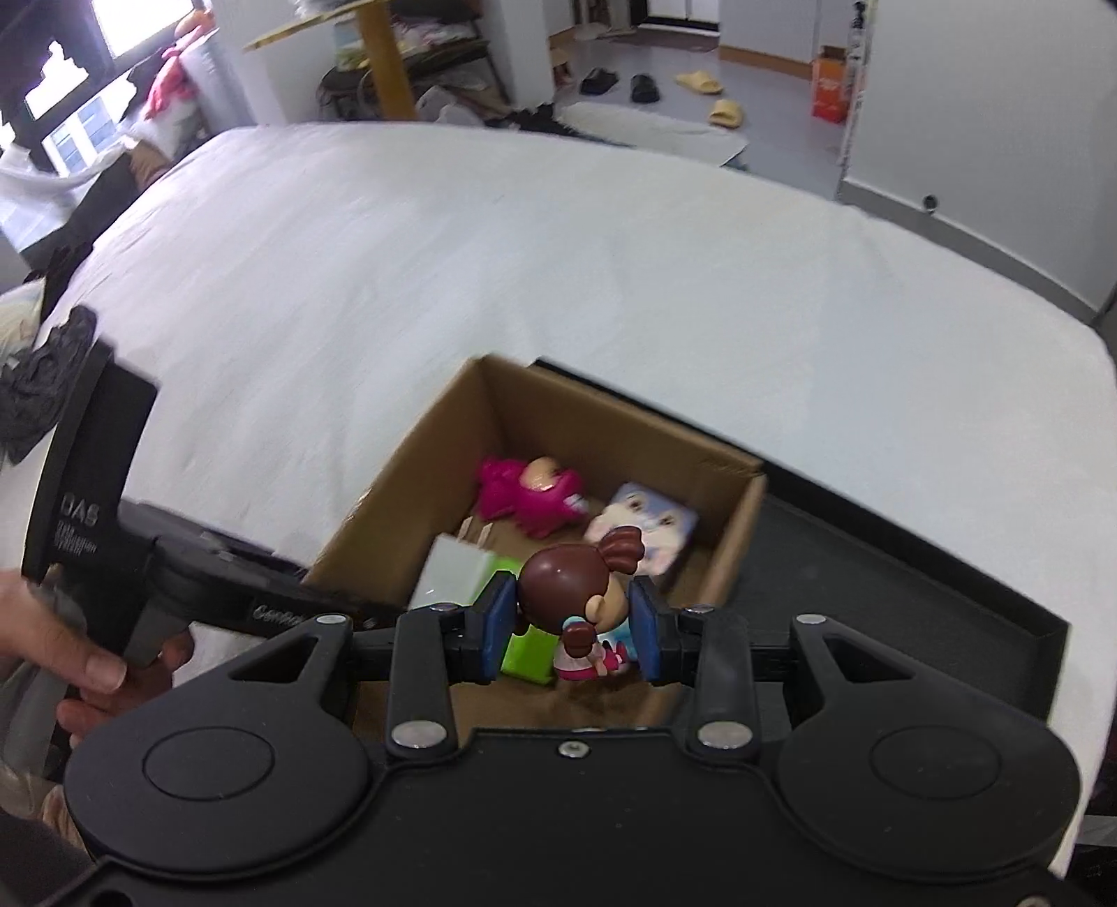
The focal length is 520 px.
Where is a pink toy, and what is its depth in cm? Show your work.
Location: (544, 499)
Edges: (478, 498), (583, 498)
Apparent size = 583 - 478 = 105 px
Physical size ≈ 6.3 cm
Distance = focal length × physical size / apparent size = 520 × 6.3 / 105 = 31.2 cm
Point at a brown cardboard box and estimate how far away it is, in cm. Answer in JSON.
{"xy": [498, 407], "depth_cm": 29.3}
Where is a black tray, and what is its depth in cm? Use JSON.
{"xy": [820, 555], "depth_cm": 29.1}
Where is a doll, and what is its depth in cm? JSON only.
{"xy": [572, 596], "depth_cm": 12.7}
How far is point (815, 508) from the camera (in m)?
0.293
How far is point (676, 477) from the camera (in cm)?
26.0
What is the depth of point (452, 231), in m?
0.505
